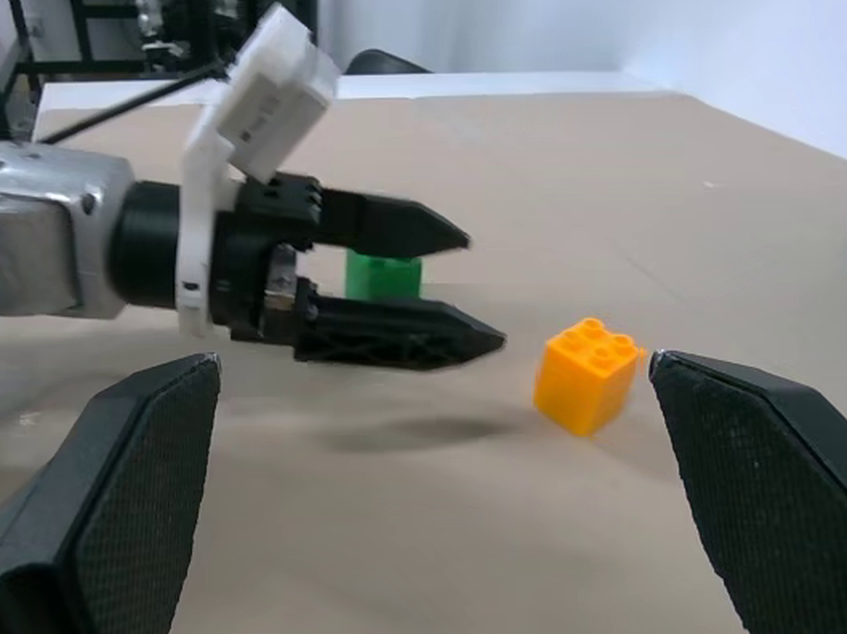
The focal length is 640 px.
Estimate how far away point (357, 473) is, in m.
0.26
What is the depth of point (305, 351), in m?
0.24
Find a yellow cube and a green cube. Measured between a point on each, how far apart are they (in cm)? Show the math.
Yellow cube: pixel (585, 377), depth: about 26.5 cm
Green cube: pixel (375, 277), depth: about 30.8 cm
Offset in the image plane: about 9.8 cm
Depth offset = 30.8 - 26.5 = 4.3 cm
Distance = sqrt(offset in the image plane^2 + depth offset^2) = sqrt(9.8^2 + 4.3^2) = 10.7 cm
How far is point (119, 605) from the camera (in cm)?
6.4
